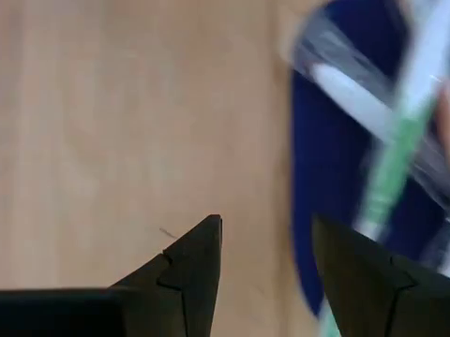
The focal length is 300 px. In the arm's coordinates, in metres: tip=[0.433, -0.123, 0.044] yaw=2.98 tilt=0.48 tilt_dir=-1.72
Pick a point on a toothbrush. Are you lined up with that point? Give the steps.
Toothbrush: pixel (431, 51)
Spot straight below the gripper: (257, 221)
Error right in the picture ≈ 0.079 m
Error up in the picture ≈ 0.077 m
Picture right, in the arm's axes = (cos(yaw), sin(yaw)) = (cos(2.98), sin(2.98)) = (-0.987, 0.161)
Picture up, in the arm's axes = (-sin(yaw), cos(yaw)) = (-0.161, -0.987)
Move = error right · picture right + error up · picture up = 0.079 · (-0.987, 0.161) + 0.077 · (-0.161, -0.987) = (-0.090, -0.063) m
Goal = tip + move = (0.433, -0.123) + (-0.090, -0.063) = (0.343, -0.186) m
Length of the move = √((-0.090)² + (-0.063)²) = 0.110 m
Lined up (within 0.02 m)? 0.110 ≥ 0.02, so no
